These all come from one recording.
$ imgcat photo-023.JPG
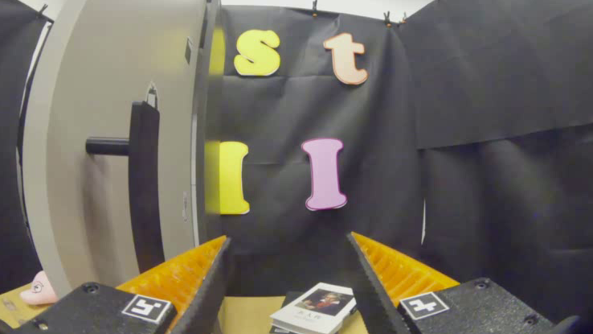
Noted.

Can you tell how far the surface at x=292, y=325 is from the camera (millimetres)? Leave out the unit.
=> 551
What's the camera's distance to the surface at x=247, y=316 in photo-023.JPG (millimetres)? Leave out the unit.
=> 793
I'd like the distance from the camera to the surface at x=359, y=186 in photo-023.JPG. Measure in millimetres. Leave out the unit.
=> 1017
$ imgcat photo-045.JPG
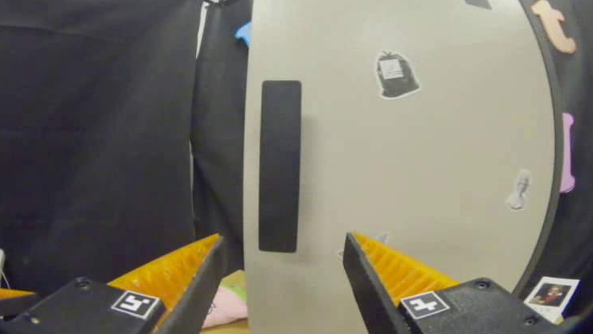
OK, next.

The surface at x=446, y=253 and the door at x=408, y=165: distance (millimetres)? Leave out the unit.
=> 110
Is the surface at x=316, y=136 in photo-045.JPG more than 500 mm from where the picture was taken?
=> no
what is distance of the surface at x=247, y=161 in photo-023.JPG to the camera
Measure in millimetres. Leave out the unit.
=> 986
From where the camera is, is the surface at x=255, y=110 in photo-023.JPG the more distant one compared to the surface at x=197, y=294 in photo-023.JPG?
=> yes
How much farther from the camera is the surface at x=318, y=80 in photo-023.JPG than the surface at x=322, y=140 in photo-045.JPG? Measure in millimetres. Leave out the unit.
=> 782
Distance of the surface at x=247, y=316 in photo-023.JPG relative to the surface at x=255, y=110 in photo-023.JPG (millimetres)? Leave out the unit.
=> 910
